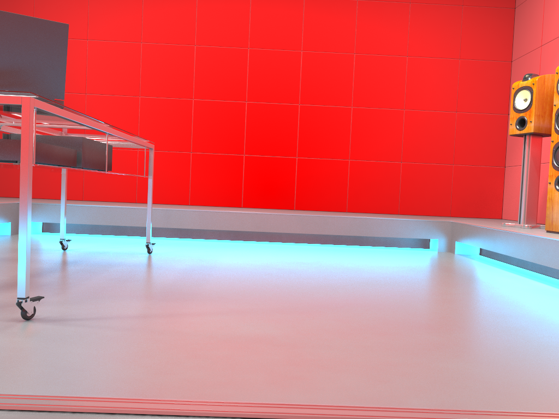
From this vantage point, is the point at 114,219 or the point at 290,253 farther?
the point at 114,219

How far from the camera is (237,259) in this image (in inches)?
115

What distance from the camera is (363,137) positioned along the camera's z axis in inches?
181

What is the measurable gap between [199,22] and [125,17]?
0.68m

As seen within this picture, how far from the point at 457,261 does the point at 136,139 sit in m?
2.25

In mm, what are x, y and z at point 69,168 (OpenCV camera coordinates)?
(-761, -147, 1751)

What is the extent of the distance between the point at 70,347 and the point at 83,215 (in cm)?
272

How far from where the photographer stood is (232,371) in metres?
1.14

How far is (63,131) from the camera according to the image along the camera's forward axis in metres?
2.51

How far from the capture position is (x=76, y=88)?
4.52 metres

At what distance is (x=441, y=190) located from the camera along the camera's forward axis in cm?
463

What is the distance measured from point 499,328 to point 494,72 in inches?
144

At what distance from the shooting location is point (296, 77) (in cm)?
456

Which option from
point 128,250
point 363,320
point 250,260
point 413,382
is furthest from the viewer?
point 128,250

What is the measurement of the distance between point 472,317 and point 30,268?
201cm

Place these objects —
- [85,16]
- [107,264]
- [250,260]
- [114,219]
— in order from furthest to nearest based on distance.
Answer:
[85,16] → [114,219] → [250,260] → [107,264]

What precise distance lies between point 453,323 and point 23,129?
1519mm

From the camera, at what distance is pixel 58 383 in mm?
1031

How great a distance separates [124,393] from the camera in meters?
1.00

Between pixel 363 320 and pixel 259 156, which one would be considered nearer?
pixel 363 320

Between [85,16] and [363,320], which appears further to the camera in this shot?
[85,16]

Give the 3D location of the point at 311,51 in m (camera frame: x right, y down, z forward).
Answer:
(0.31, -1.49, 4.55)

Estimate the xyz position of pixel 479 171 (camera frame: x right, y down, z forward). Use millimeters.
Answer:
(1915, -368, 4633)
